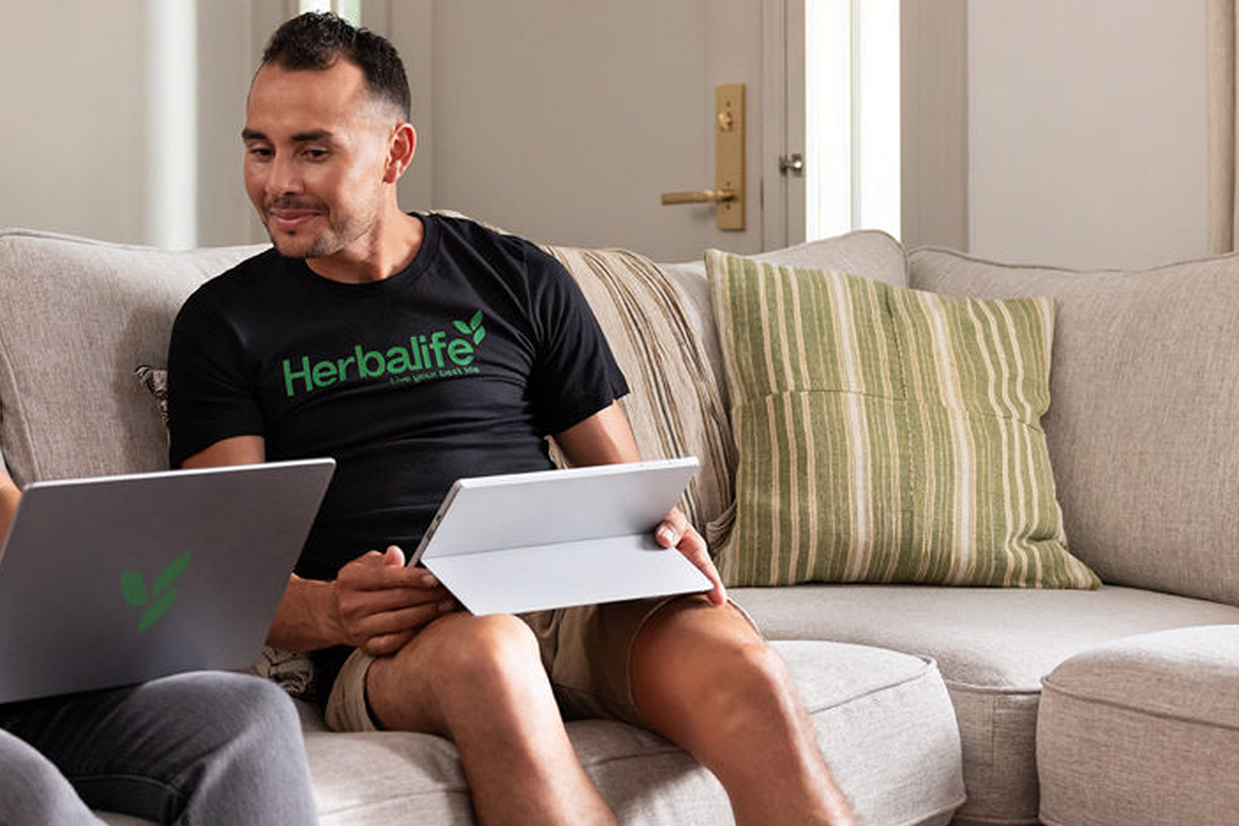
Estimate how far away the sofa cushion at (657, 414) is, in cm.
262.3
